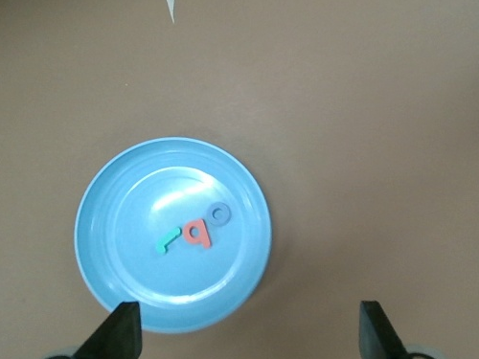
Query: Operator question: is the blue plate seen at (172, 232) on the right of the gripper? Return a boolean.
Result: False
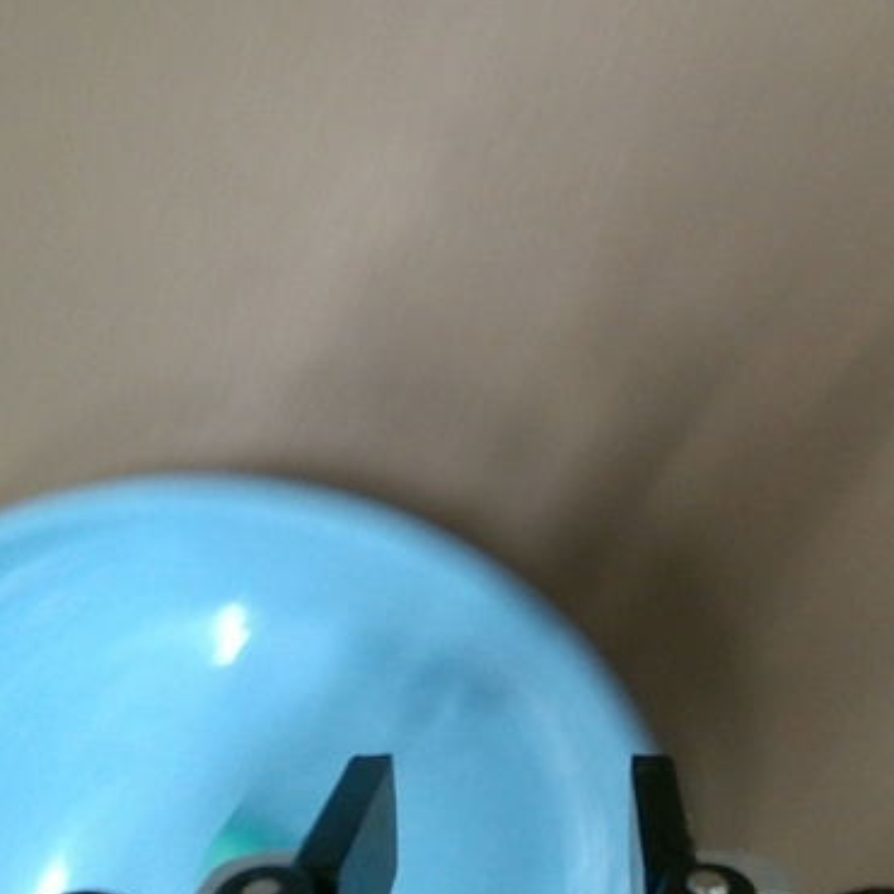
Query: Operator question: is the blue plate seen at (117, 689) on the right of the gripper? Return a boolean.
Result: False
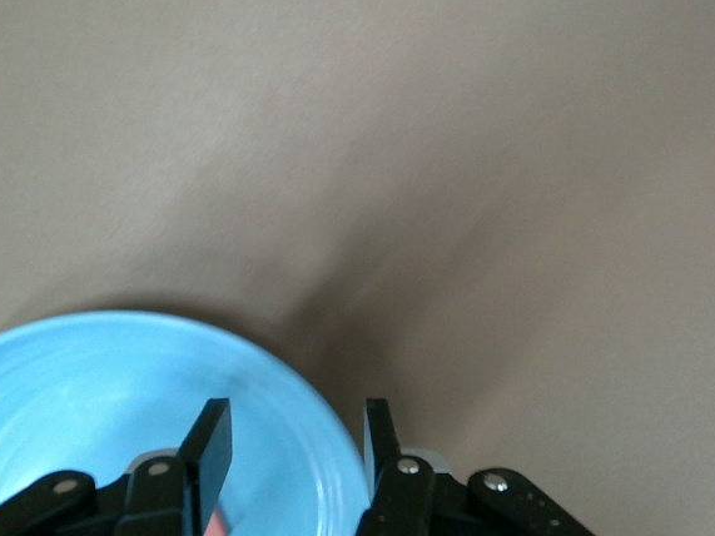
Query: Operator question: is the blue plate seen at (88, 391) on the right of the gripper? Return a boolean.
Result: False
